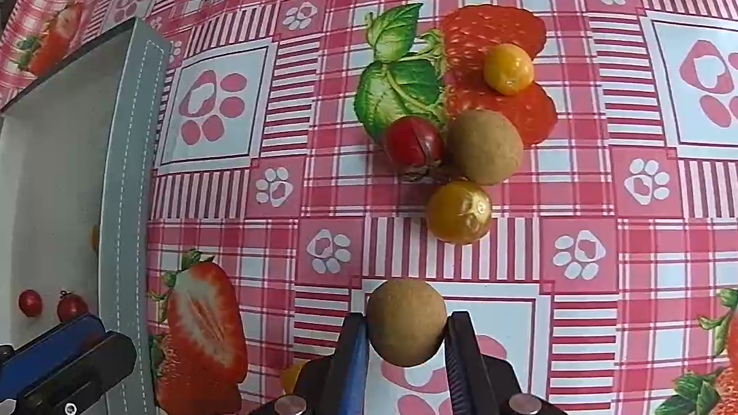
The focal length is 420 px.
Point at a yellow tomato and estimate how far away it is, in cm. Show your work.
Pixel: (458, 211)
Edge pixels: (425, 213), (492, 213)
Size in pixels = 492 - 425 = 67 px
True size ≈ 2.3 cm
Depth = focal length * true size / size in pixels = 420 * 2.3 / 67 = 14.4 cm
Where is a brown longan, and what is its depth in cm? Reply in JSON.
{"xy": [406, 320], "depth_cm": 11.1}
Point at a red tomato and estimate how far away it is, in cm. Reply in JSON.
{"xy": [412, 140], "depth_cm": 14.6}
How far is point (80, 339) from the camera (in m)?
0.128
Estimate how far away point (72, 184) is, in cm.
21.7
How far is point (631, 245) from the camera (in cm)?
13.8
